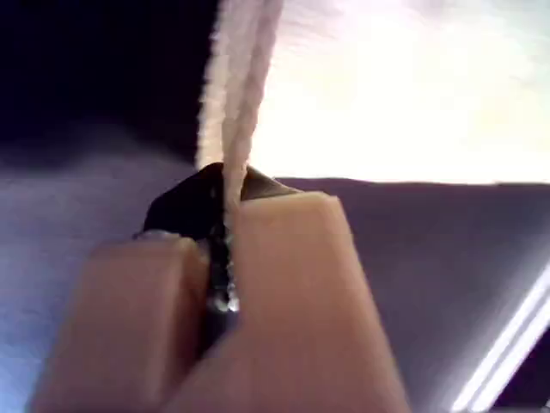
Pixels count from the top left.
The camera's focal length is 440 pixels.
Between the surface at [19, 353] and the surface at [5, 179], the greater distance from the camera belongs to the surface at [19, 353].
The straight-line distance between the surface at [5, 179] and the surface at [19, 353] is 93 mm.
